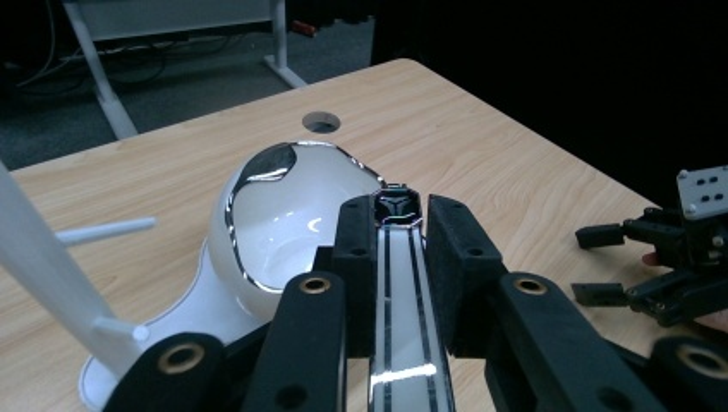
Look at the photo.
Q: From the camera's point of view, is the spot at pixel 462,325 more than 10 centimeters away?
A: nope
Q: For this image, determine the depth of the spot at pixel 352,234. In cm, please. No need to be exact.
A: about 9 centimeters
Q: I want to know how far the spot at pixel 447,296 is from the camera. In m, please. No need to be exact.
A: about 0.08 meters
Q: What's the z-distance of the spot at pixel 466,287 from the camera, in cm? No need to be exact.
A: about 8 centimeters
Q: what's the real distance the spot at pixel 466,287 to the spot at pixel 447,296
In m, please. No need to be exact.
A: about 0.01 meters
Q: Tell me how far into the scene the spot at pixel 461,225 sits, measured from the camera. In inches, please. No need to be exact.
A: about 3 inches
